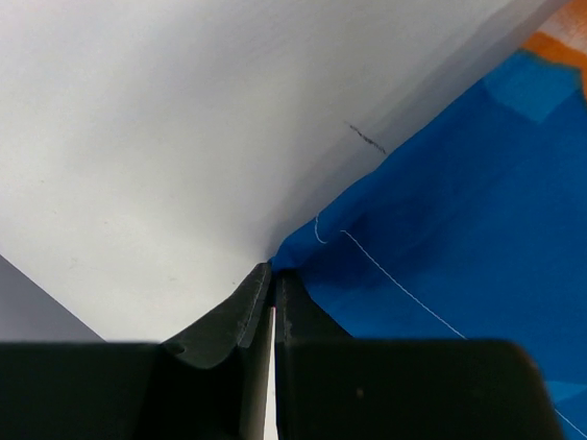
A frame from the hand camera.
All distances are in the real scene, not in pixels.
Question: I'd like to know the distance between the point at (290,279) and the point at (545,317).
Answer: About 7.8 cm

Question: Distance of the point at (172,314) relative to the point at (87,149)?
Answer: About 9.0 cm

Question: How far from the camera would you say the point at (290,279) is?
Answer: About 12.4 cm

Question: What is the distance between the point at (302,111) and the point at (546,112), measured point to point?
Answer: About 5.6 cm

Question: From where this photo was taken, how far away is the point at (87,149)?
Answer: About 13.8 cm

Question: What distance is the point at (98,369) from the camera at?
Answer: About 3.2 cm

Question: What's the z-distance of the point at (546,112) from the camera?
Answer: About 8.8 cm

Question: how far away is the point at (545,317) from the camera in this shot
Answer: About 12.2 cm

